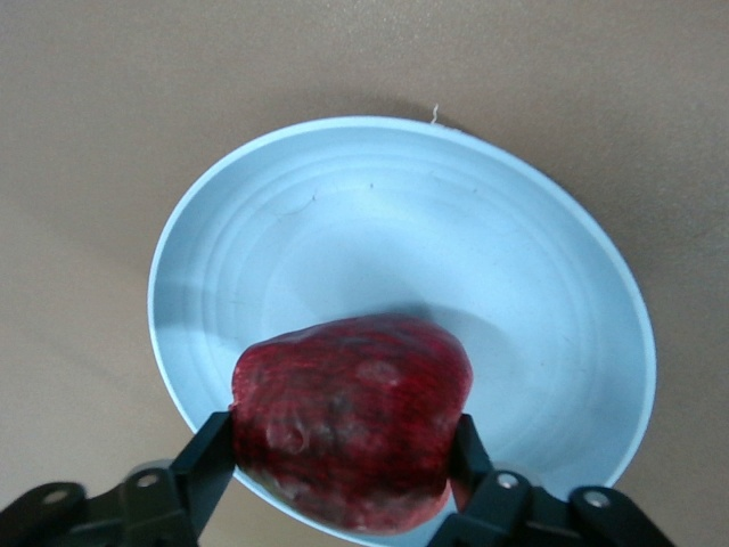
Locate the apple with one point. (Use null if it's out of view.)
[351, 421]

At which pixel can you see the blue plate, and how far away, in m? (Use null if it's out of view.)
[377, 227], 0.17 meters

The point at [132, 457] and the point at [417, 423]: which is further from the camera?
The point at [132, 457]

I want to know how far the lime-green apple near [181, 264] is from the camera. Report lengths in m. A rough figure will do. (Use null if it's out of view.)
null

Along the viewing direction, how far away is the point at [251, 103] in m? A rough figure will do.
About 0.17 meters

